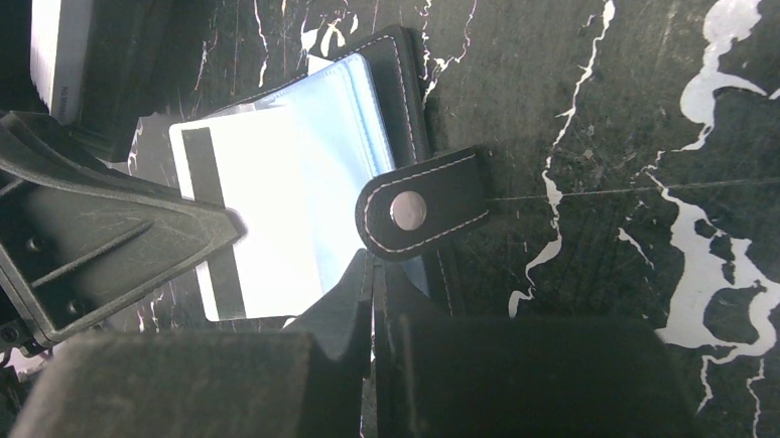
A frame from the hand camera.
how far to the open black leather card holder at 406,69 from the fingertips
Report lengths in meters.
0.062 meters
